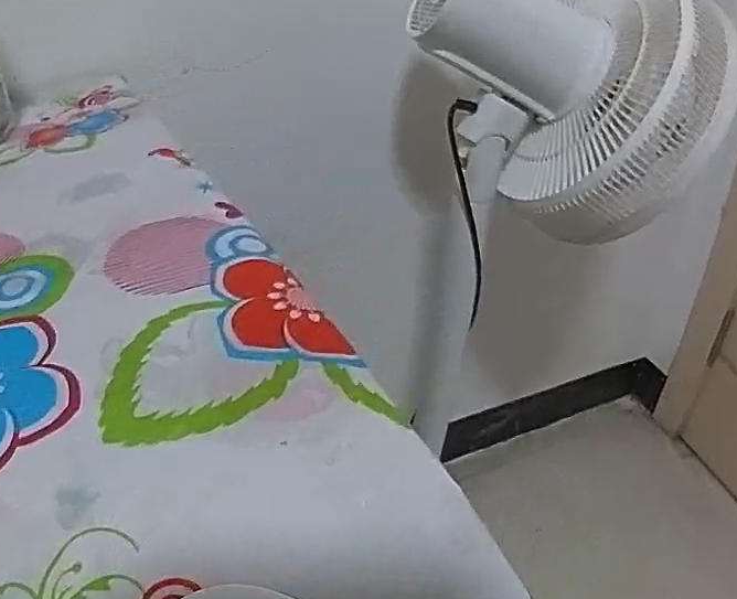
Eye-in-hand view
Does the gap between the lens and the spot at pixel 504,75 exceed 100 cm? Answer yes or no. No
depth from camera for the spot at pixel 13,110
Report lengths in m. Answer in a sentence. The estimated depth of the spot at pixel 13,110 from the camera is 0.474 m.
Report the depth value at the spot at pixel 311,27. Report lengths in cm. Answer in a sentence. Seen from the camera, the spot at pixel 311,27 lies at a depth of 62.9 cm.
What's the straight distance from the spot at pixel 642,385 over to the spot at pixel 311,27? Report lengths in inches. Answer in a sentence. The spot at pixel 311,27 lies at a distance from the spot at pixel 642,385 of about 38.5 in.
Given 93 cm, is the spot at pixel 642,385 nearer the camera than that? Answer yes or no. No
